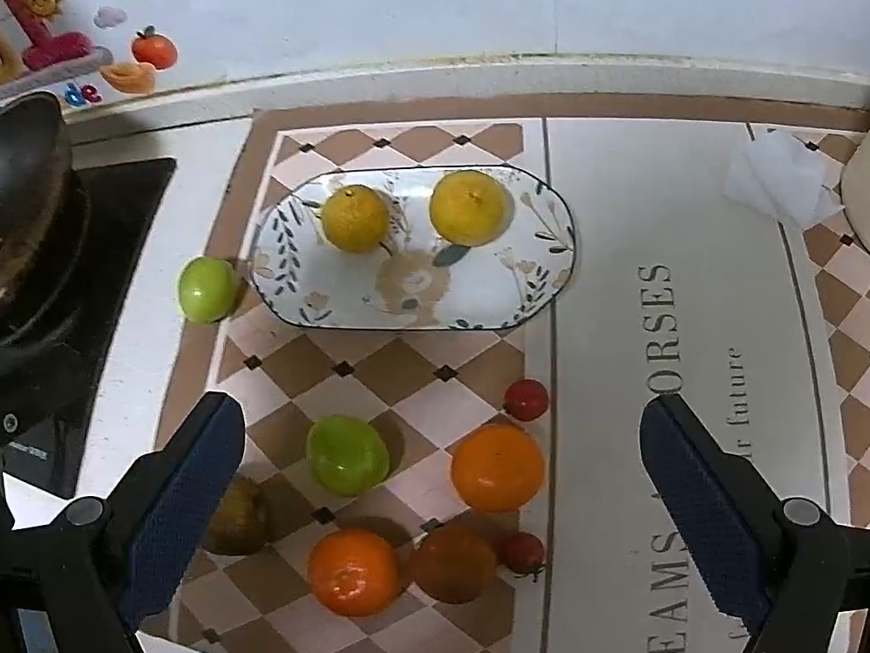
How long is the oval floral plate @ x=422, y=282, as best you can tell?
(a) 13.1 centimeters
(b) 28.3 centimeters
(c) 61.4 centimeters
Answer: b
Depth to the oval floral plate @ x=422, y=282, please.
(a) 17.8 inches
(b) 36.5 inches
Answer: a
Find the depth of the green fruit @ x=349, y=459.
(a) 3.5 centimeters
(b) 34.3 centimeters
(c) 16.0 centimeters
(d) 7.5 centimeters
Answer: b
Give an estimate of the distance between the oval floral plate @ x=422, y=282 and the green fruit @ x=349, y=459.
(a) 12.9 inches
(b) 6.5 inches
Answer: b
